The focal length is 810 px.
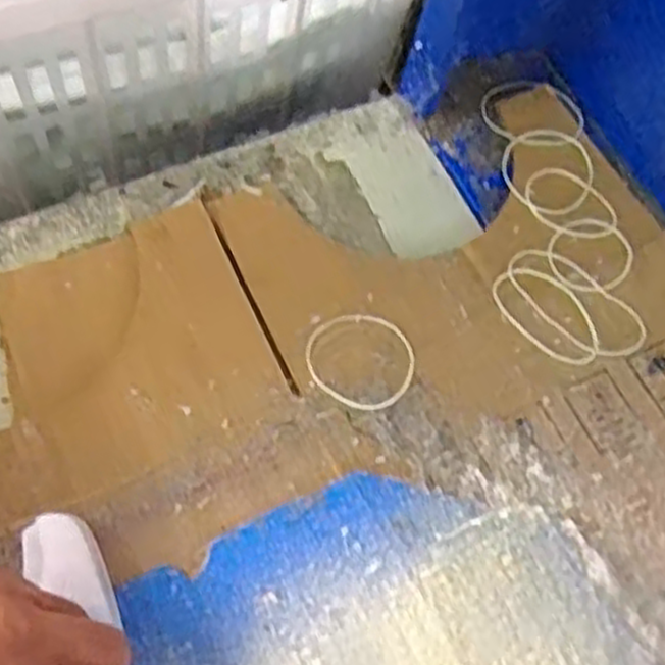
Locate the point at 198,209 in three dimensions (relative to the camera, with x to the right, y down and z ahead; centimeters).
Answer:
(-7.4, -6.8, 44.3)

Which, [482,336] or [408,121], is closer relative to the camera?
[482,336]

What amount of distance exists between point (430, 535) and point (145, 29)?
343 mm

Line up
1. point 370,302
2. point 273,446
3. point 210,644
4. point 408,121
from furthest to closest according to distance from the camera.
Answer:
point 408,121
point 370,302
point 273,446
point 210,644

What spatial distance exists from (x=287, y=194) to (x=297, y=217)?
25mm

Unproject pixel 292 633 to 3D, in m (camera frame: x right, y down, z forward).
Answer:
(-0.018, 0.136, 0.371)

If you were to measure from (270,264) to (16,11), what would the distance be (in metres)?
0.179

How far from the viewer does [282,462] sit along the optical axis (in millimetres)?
405

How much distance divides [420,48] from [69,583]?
34.9 centimetres

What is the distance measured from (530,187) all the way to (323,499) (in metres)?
0.230

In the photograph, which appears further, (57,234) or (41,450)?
(57,234)

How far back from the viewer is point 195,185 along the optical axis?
47.3 centimetres

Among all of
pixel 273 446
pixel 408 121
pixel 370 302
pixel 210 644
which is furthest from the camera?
pixel 408 121

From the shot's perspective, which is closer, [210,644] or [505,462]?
[210,644]

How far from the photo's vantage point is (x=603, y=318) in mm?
462

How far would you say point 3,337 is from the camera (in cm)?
41.5

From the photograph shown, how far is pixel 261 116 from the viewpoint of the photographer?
1.891 ft

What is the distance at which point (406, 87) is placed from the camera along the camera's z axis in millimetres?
506

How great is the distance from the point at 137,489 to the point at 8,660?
131 mm

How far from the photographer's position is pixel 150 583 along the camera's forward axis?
37.1 centimetres

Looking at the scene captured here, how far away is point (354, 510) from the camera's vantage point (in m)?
0.396

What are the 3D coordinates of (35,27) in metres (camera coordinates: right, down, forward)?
(-0.140, -0.144, 0.369)

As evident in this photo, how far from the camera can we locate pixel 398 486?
1.329 ft
